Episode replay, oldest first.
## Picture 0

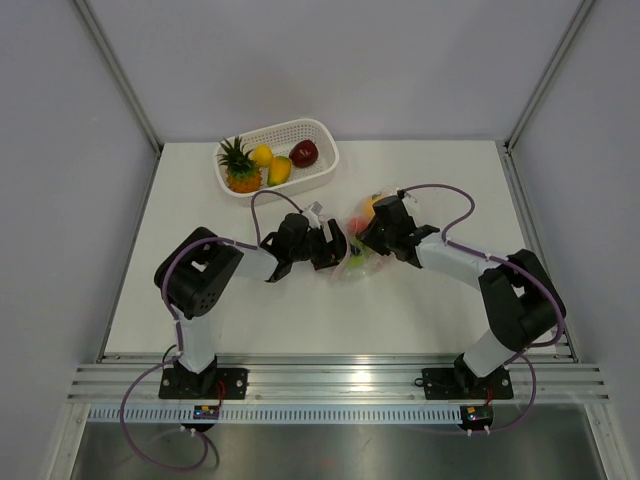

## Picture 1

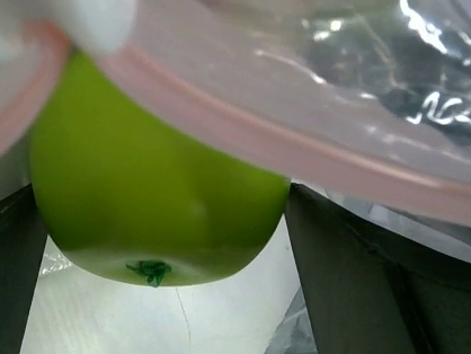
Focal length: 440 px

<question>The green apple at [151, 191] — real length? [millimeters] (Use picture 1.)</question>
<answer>That's around 71 mm.</answer>
